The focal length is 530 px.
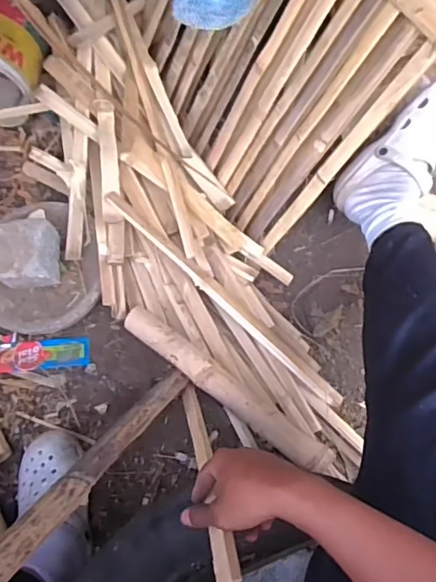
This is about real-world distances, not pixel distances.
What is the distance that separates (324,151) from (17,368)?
2.074 feet

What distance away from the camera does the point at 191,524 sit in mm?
514

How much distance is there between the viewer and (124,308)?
3.102 ft

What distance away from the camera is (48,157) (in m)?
1.08

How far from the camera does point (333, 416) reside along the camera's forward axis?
33.66 inches

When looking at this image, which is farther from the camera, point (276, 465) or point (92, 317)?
point (92, 317)

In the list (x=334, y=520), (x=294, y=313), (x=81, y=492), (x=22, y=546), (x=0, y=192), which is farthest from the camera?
(x=0, y=192)

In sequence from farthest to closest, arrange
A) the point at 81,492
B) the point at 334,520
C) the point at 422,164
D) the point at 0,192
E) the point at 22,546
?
the point at 0,192, the point at 422,164, the point at 81,492, the point at 22,546, the point at 334,520

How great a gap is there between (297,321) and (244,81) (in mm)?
404

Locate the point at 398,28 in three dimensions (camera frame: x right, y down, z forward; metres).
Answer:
(0.229, -0.326, 0.696)

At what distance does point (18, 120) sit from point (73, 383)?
56.5cm

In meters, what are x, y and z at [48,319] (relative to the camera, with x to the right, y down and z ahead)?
(-0.290, 0.055, 0.931)

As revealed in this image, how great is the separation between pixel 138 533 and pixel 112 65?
80.8 cm

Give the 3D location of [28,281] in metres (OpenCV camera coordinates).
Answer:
(-0.323, -0.011, 0.931)

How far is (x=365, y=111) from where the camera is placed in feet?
2.46

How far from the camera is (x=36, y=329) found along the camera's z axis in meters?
0.93

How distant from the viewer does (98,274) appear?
0.94 meters

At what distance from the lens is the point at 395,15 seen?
0.69m

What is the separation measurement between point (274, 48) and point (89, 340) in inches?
22.39

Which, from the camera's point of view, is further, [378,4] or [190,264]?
[190,264]

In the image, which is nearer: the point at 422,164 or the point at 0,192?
the point at 422,164

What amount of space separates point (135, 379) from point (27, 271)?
26.1cm

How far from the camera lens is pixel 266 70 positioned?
846mm
